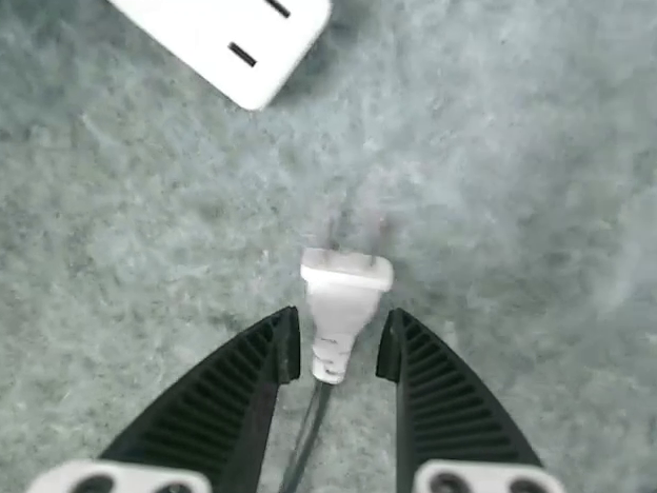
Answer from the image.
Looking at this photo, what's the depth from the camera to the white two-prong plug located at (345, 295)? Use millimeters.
122 millimeters

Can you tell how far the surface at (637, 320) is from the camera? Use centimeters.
14.5 centimeters

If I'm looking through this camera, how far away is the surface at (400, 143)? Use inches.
5.0 inches

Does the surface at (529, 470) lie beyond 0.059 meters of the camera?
yes

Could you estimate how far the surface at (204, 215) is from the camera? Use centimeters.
13.2 centimeters

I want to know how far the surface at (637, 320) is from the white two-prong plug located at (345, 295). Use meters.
0.095 meters

